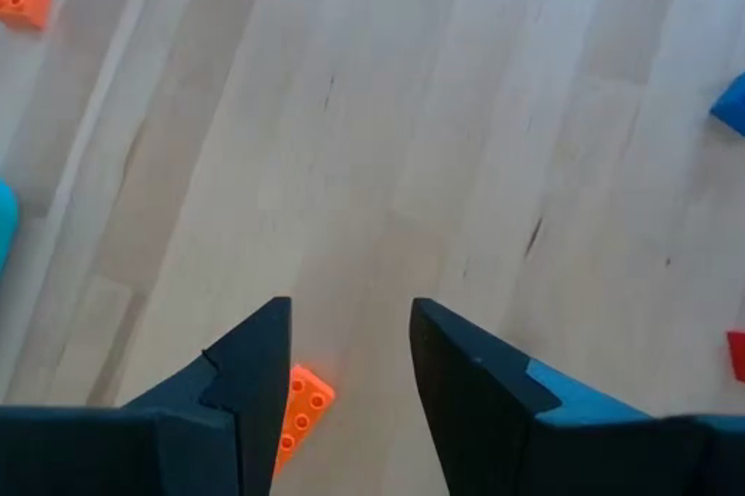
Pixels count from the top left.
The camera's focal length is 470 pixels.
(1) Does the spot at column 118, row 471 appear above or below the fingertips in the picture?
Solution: Below.
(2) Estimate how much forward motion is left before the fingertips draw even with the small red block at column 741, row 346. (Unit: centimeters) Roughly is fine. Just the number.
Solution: 16
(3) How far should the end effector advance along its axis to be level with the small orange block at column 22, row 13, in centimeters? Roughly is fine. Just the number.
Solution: 28
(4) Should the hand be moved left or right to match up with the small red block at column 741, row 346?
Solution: right
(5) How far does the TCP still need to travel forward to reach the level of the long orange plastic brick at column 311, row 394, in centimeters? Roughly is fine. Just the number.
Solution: 15
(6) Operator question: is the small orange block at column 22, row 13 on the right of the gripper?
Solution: No.
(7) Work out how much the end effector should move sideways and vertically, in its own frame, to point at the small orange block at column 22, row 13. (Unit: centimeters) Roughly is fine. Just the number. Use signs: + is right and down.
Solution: [-22, -10]
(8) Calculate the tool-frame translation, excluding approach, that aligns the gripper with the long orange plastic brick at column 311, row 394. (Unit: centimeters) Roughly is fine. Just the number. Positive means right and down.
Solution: [-1, 14]
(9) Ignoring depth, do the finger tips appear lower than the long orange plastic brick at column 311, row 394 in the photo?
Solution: No.
